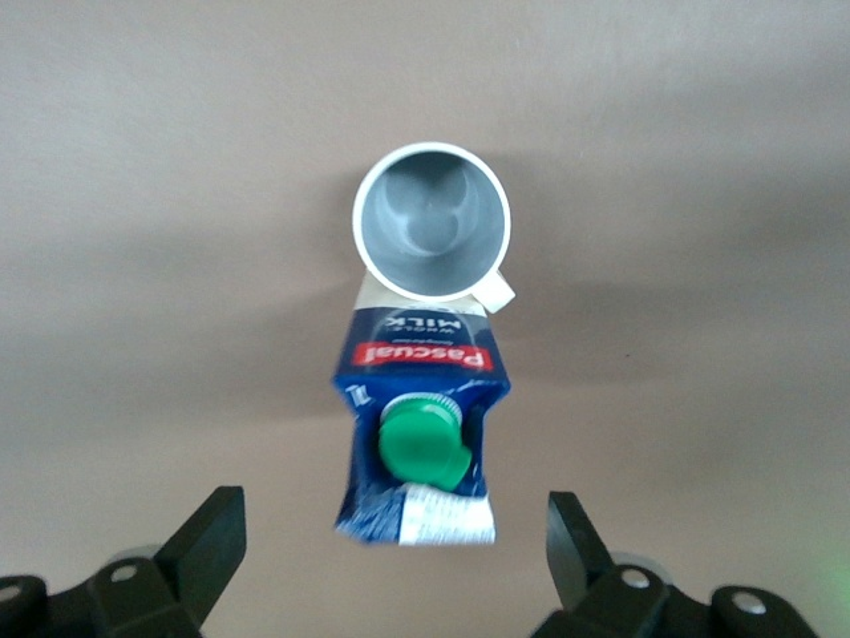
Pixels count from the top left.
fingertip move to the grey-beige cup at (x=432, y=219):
Right: 0.012 metres, up: 0.117 metres, forward: 0.203 metres
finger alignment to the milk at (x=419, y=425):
Right: 0.006 metres, up: 0.020 metres
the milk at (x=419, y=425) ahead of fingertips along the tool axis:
0.036 metres
